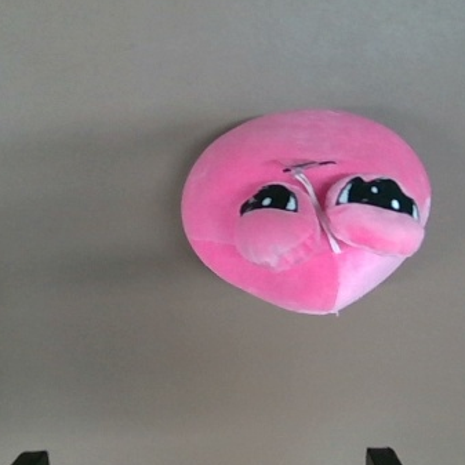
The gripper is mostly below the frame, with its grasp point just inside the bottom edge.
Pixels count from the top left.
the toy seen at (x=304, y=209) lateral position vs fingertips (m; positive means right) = +0.045
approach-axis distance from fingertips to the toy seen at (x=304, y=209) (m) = 0.143
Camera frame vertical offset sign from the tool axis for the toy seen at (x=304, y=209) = up
